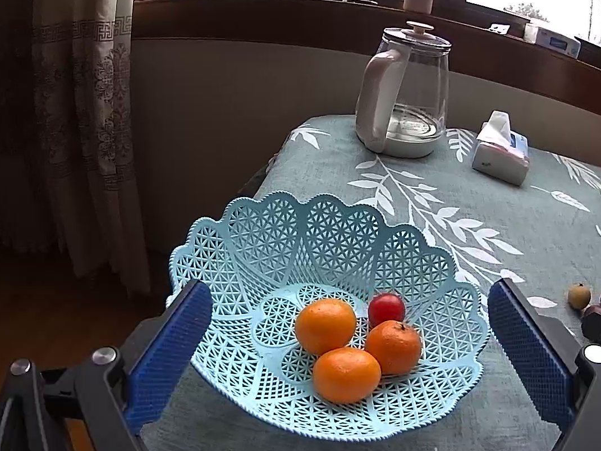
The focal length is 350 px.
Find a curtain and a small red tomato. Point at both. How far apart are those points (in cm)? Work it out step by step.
Curtain: pixel (70, 71), depth ≈ 69.2 cm
Small red tomato: pixel (386, 308), depth ≈ 25.0 cm
Offset across the image ≈ 89.7 cm
Depth offset = 69.2 − 25.0 = 44.2 cm
Total distance = √(offset across the image² + depth offset²) = √(89.7² + 44.2²) = 100.0 cm
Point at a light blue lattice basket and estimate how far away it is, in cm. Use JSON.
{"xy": [295, 245], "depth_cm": 29.5}
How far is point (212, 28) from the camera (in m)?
0.738
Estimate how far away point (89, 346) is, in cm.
79.7
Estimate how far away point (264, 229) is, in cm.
28.1
